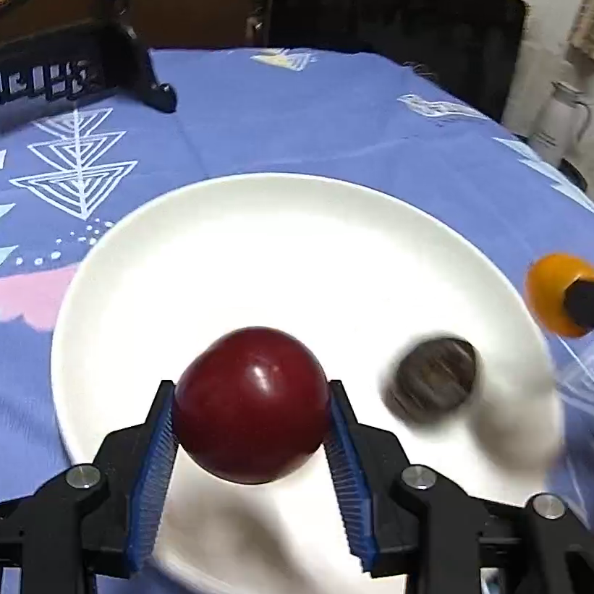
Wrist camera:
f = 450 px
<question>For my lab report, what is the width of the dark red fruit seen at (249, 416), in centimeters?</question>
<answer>Something like 3.9cm.</answer>
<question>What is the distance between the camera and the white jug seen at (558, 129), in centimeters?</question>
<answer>Roughly 112.6cm from the viewpoint.</answer>
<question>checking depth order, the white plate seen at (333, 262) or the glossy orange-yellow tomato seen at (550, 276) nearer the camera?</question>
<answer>The closer one is the glossy orange-yellow tomato.</answer>
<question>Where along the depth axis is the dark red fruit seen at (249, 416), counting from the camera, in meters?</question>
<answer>0.094m.</answer>
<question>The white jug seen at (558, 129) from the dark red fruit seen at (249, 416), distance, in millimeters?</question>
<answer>Straight line: 1533mm.</answer>
